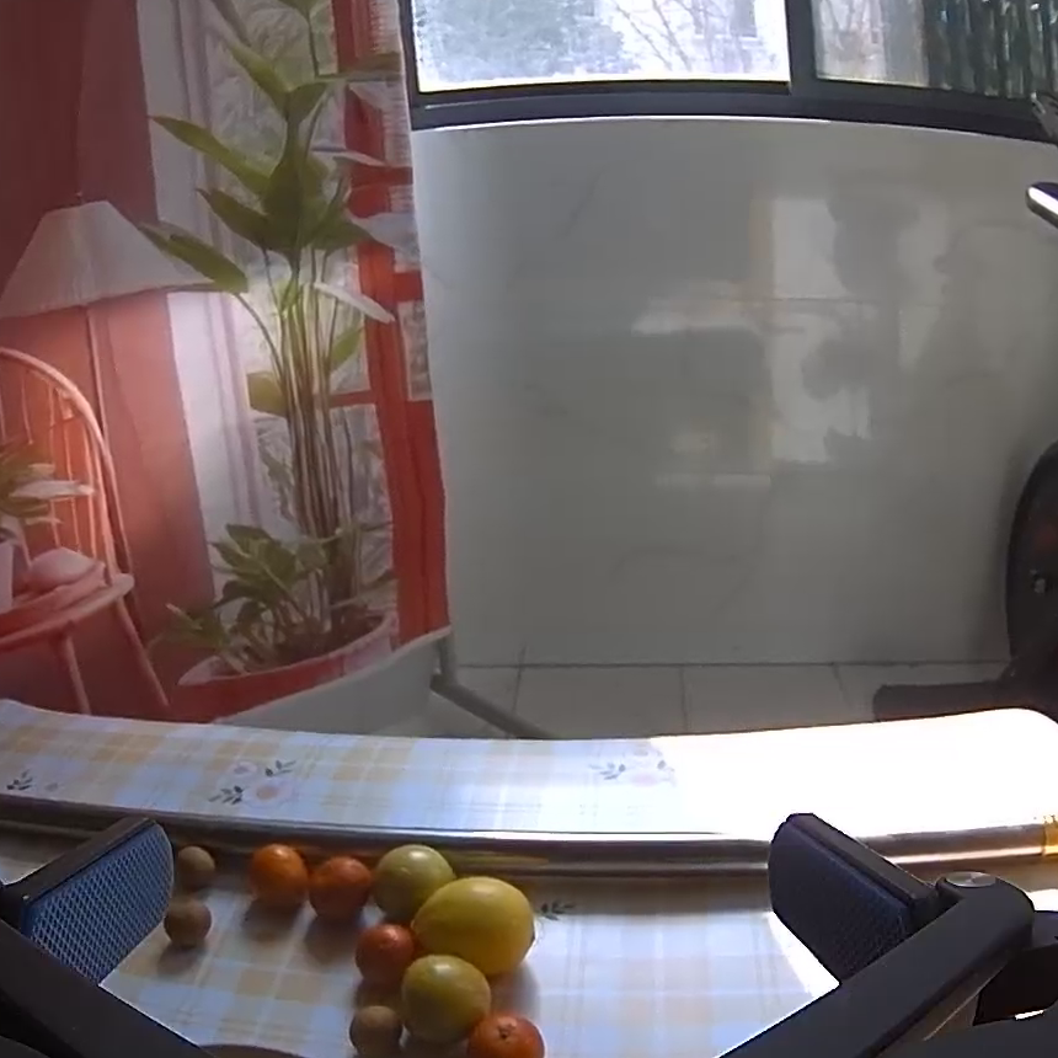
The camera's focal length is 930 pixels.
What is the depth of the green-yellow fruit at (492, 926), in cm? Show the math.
Physical size ≈ 6.1 cm
Endpoints: (425, 902), (532, 941)
Apparent size = √((532 − 425)² + (941 − 902)²) = 114 px
Distance = focal length × physical size ÷ apparent size = 930 × 6.1 ÷ 114 = 49.8 cm
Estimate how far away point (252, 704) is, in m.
1.309
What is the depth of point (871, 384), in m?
1.426
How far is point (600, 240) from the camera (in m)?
1.396
